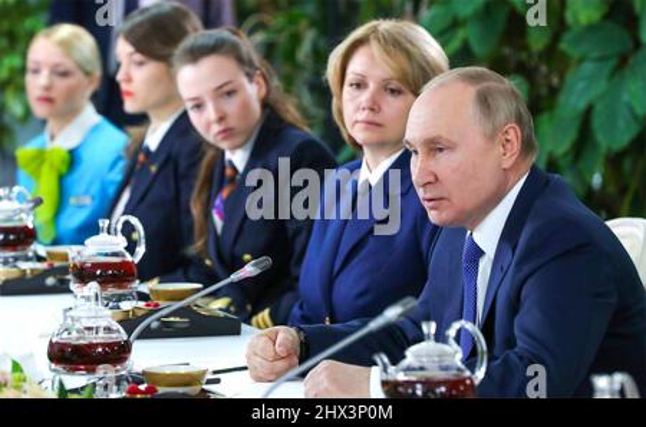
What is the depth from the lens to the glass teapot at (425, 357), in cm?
352.5
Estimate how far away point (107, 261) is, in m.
6.07
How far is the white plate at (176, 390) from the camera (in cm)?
436.7
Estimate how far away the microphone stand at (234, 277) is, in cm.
465.2
